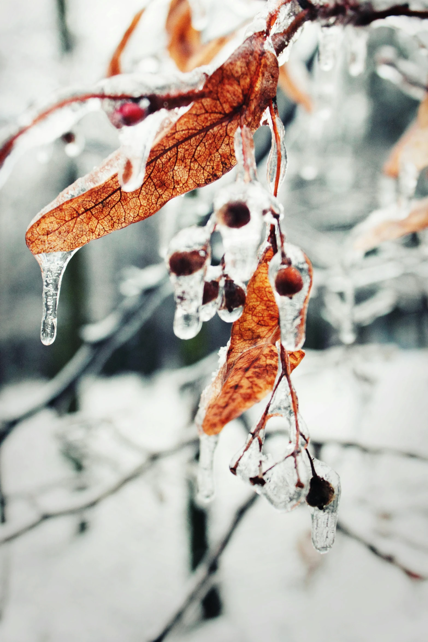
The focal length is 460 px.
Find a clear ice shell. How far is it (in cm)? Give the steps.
Location: (189, 282)
Opposite edges: (185, 338), (192, 227)
Apparent size = √((192 − 185)² + (338 − 227)²) = 111 px
True size ≈ 2.4 cm
Depth = focal length × true size ÷ apparent size = 460 × 2.4 ÷ 111 = 9.9 cm
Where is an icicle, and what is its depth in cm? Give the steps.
Location: (242, 211)
Opposite edges: (238, 280), (245, 126)
Apparent size = √((245 − 238)² + (280 − 126)²) = 154 px
True size ≈ 3.1 cm
Depth = focal length × true size ÷ apparent size = 460 × 3.1 ÷ 154 = 9.3 cm
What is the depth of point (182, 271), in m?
0.095
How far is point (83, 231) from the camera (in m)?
0.116
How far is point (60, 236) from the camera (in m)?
0.116
